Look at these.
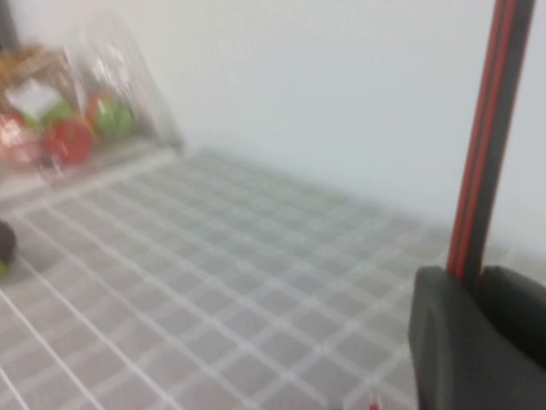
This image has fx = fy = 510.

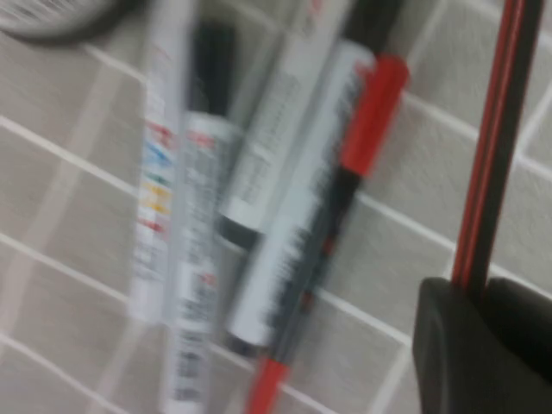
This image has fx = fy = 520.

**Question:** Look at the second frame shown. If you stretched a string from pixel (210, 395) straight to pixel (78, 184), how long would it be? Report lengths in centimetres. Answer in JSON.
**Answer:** {"value_cm": 9.5}

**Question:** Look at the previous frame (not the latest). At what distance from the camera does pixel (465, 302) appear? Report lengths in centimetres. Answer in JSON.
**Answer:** {"value_cm": 9.0}

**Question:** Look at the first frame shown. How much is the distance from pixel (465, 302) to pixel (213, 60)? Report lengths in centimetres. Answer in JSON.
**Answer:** {"value_cm": 63.4}

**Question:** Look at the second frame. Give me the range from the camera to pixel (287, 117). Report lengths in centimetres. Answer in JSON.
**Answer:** {"value_cm": 17.6}

